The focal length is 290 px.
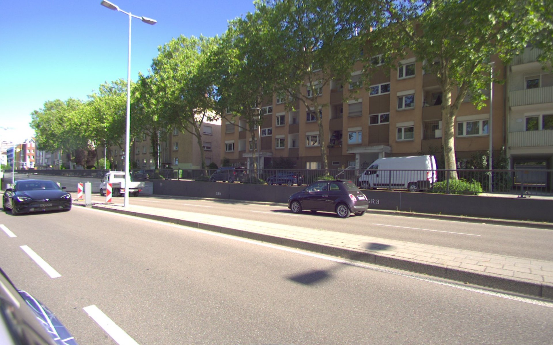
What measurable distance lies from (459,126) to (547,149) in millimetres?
5568

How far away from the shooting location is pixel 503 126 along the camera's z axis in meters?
21.0

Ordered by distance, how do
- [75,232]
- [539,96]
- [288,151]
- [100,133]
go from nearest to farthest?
[75,232]
[539,96]
[288,151]
[100,133]

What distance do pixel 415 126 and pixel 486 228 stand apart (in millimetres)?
18014

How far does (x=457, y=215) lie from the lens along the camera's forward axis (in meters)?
11.5

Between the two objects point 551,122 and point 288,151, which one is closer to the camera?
point 551,122

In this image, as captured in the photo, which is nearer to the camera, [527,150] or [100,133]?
[527,150]

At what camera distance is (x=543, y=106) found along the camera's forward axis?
19.4 m

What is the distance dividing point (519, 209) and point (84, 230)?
14.3m

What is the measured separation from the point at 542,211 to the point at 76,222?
51.8 ft

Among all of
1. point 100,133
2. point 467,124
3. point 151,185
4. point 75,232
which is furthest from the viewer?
point 100,133

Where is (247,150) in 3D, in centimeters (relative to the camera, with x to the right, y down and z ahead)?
(-339, -279, 3958)

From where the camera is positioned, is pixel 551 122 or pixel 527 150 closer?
pixel 527 150

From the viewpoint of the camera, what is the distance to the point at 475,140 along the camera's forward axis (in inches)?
872

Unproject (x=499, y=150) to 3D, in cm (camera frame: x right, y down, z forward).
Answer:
(1676, -150, 2116)

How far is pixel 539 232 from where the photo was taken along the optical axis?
8591 millimetres

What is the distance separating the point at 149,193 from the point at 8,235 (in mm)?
22485

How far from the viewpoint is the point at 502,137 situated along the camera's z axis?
2105cm

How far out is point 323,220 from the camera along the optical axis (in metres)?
10.8

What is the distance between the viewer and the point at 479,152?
67.2 ft

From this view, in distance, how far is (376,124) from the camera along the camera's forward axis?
2762 cm

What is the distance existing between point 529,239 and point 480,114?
18.4m

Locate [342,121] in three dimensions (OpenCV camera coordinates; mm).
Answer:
(7327, -5035, 29929)
